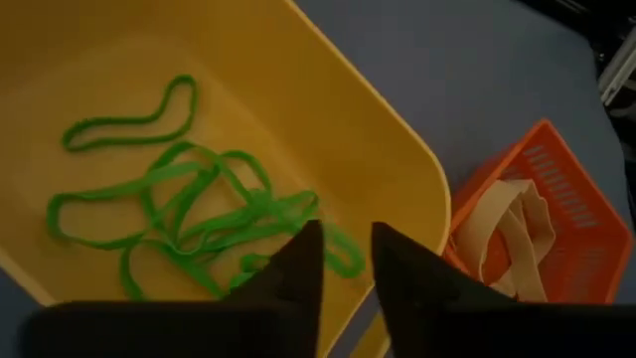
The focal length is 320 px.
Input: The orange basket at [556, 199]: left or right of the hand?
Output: Looks like right.
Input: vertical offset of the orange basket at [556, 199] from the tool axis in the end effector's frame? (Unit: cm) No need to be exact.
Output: You'd move 4 centimetres down.
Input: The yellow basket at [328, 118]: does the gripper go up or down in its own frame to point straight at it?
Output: It's up.
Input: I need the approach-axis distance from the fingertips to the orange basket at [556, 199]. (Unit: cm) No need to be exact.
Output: 14 centimetres or so.
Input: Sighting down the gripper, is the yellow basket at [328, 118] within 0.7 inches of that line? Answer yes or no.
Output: No.
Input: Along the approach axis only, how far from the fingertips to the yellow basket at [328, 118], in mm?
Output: It's 72 millimetres.
